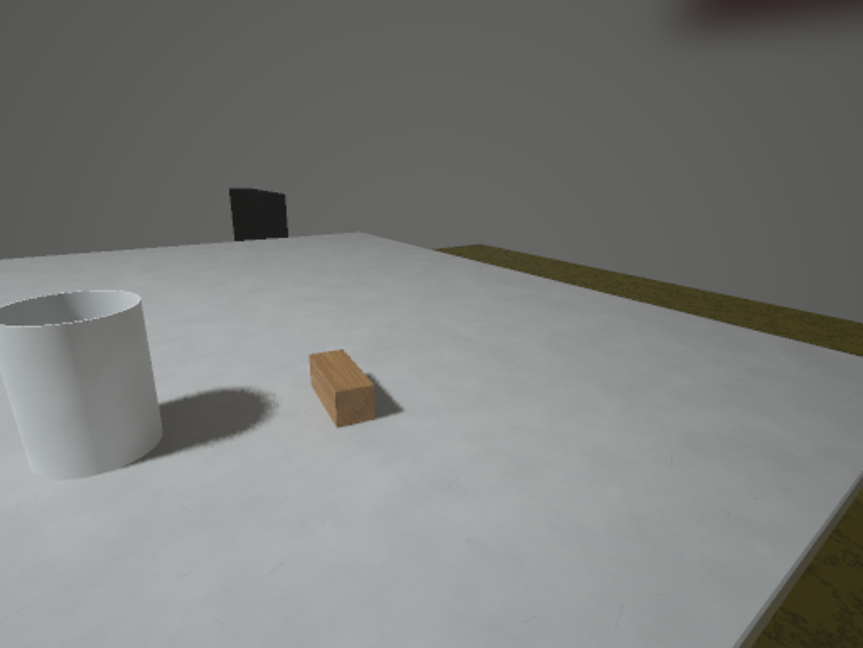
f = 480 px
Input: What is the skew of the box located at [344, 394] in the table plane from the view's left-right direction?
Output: 63 deg
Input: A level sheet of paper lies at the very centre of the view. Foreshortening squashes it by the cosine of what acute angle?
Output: 71 deg
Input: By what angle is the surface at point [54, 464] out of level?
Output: 89 deg
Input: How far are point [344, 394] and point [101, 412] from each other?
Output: 206 millimetres
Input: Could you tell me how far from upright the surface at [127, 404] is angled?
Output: 1 deg
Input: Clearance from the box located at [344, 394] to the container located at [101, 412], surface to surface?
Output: 157 millimetres
